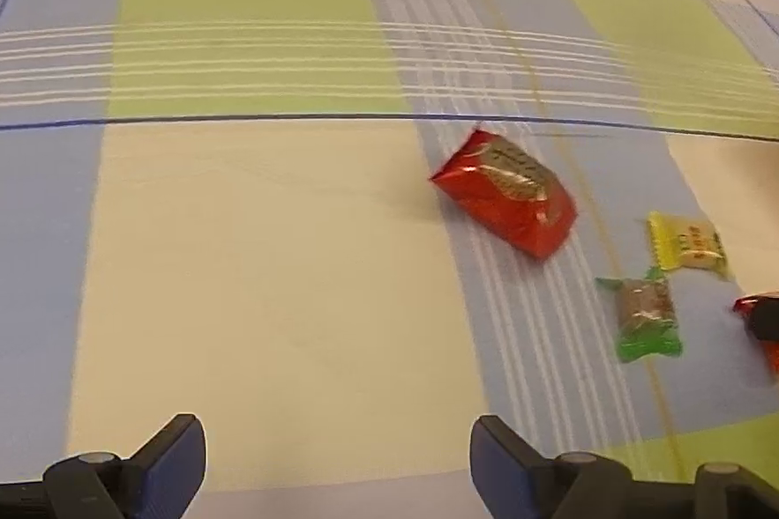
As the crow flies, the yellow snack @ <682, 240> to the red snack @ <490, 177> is 10.4 cm.
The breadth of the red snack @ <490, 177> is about 3.4 cm.
